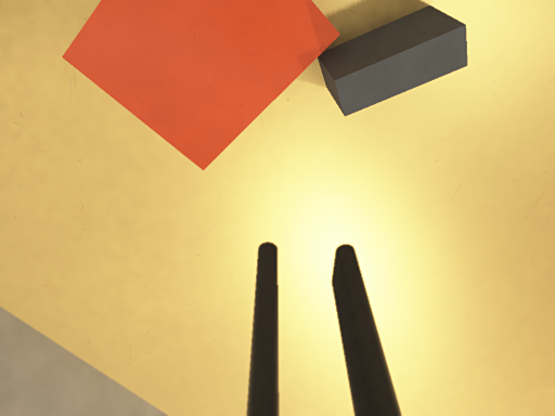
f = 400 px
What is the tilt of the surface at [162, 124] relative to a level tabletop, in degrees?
Roughly 11°.
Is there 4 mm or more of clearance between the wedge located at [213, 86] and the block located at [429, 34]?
Yes.
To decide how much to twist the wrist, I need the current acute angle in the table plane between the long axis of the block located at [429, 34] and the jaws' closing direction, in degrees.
Roughly 22°.
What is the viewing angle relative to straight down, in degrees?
Roughly 41°.
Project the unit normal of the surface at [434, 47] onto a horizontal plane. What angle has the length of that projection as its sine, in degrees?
Roughly 0°.
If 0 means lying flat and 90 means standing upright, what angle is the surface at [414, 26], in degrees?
Roughly 90°.
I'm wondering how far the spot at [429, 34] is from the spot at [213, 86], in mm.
Roughly 114 mm.
